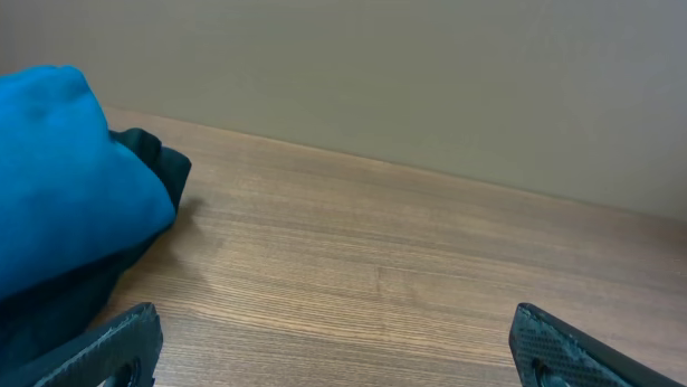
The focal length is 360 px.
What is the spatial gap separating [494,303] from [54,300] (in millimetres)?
376

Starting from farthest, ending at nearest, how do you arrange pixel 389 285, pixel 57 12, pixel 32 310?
1. pixel 57 12
2. pixel 389 285
3. pixel 32 310

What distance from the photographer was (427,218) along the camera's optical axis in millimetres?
494

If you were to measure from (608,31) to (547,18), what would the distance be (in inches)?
3.67

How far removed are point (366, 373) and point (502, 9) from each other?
499 millimetres

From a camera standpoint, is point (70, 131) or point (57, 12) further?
point (57, 12)

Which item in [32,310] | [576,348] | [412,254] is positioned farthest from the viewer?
[412,254]

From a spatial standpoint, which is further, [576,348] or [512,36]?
[512,36]

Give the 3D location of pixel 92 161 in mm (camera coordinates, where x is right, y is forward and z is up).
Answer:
(-167, 237, 21)

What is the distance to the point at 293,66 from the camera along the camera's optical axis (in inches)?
21.57

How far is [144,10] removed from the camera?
1.672ft

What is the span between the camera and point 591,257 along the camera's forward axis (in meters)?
0.504

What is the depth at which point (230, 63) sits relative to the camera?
0.546 metres

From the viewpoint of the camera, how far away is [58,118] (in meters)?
0.252

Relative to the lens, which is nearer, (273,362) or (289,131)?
(273,362)

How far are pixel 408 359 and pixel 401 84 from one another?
1.328ft

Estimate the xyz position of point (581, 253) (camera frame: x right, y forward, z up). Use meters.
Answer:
(0.335, 0.509, -0.084)

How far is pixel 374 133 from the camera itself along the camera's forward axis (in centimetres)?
60.3

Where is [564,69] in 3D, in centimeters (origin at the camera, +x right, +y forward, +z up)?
(33.5, 54.7, 18.7)

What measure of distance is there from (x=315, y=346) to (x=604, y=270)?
424 millimetres

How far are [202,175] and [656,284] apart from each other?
2.014 feet

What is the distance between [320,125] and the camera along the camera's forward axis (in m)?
0.596

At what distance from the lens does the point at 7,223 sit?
0.634 feet
